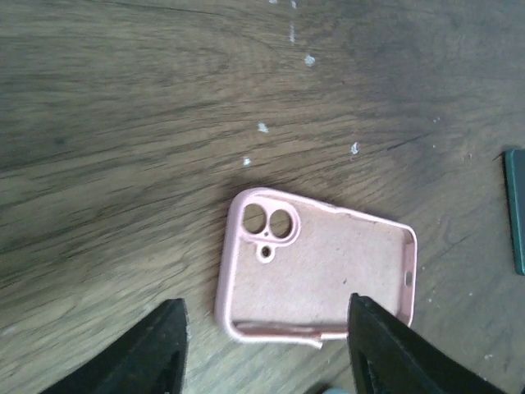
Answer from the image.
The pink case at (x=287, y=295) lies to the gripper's right.
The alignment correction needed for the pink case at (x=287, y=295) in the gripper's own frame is 0.5 inches to the right and 2.1 inches down.
